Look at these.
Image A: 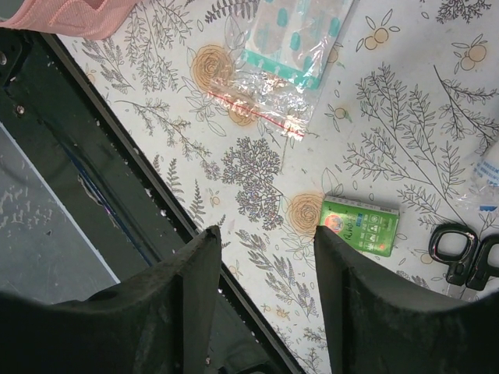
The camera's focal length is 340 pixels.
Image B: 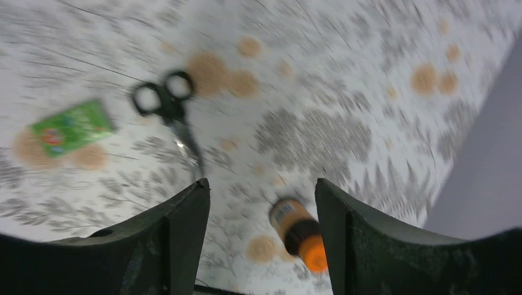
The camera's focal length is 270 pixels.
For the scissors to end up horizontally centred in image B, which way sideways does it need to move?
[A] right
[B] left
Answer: A
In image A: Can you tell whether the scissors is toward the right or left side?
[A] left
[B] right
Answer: B
